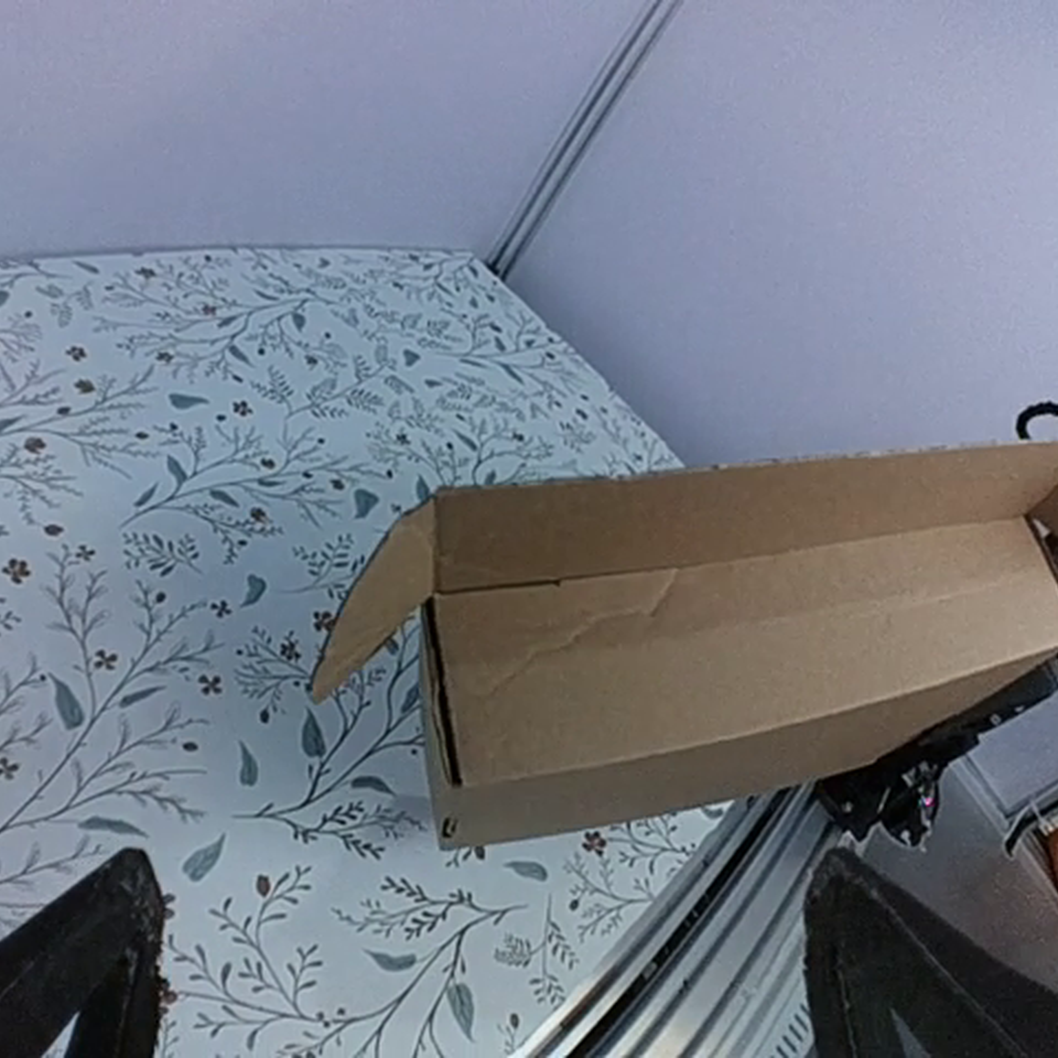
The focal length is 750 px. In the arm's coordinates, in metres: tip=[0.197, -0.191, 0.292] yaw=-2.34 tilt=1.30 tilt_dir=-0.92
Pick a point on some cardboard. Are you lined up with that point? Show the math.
Cardboard: pixel (649, 644)
Where the gripper would land if it went straight down: (178, 1043)
Gap right in the image: about 0.081 m
Gap up in the image: about 0.106 m
Image right, in the arm's axes = (cos(yaw), sin(yaw)) = (cos(-2.34), sin(-2.34)) = (-0.696, -0.718)
Image up, in the arm's axes = (-sin(yaw), cos(yaw)) = (0.718, -0.696)
Move = gap right * image right + gap up * image up = 0.081 * (-0.696, -0.718) + 0.106 * (0.718, -0.696) = (0.020, -0.132) m
Target = tip + move = (0.197, -0.191) + (0.020, -0.132) = (0.217, -0.323) m
Length of the move = sqrt(0.020^2 + (-0.132)^2) = 0.134 m
Lined up (within 0.02 m)? 0.134 >= 0.02, so no
